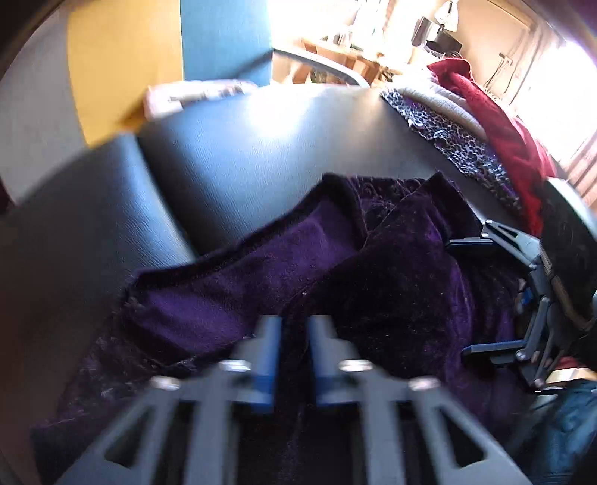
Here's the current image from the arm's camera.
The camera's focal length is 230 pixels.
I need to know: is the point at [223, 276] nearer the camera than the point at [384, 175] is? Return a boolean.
True

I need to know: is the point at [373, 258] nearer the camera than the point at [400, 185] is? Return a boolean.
True

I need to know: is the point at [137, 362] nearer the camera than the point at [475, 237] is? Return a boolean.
True

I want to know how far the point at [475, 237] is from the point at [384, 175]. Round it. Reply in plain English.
Measured in 3D, the distance from the point at [475, 237] to the point at [384, 175] is 0.13 metres.

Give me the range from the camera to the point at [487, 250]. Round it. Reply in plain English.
The point at [487, 250] sits 0.18 metres from the camera.

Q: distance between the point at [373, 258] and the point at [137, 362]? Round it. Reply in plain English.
The direct distance between the point at [373, 258] and the point at [137, 362] works out to 0.16 metres.

